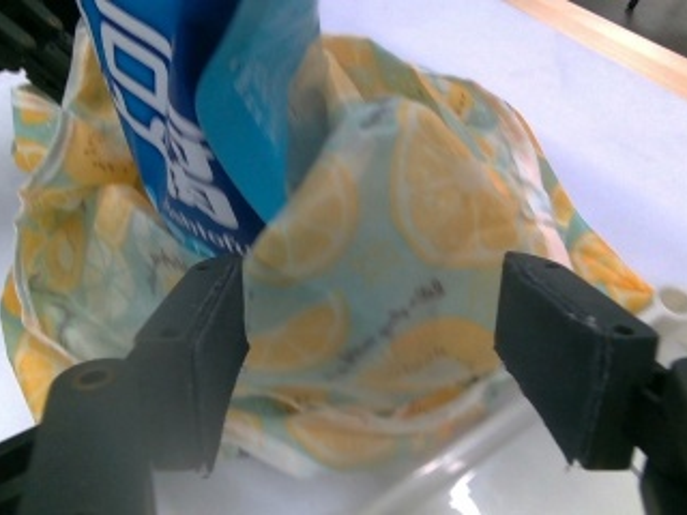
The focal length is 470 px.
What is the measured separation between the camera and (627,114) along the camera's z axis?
1.024 feet

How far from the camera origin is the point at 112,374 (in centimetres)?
6.6

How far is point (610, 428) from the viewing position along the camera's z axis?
0.239 feet

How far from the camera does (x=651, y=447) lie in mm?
69

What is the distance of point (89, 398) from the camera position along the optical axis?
0.201 ft

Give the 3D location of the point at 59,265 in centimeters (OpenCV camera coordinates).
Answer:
(-12.6, 0.3, 20.3)

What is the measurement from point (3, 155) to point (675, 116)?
1.545 feet

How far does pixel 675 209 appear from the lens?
26.6 centimetres

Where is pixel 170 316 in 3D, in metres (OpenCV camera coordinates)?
(-0.029, 0.010, 0.077)

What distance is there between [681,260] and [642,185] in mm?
53

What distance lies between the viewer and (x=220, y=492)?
197 mm

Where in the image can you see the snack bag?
(166, 106)

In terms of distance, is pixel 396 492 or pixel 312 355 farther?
pixel 396 492

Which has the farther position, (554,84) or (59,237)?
(554,84)

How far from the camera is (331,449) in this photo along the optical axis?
0.175 metres

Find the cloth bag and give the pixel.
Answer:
(434, 183)

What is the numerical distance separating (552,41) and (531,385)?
1.179ft

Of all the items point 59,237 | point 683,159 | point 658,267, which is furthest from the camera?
point 683,159

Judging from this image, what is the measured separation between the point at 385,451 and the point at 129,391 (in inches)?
5.45
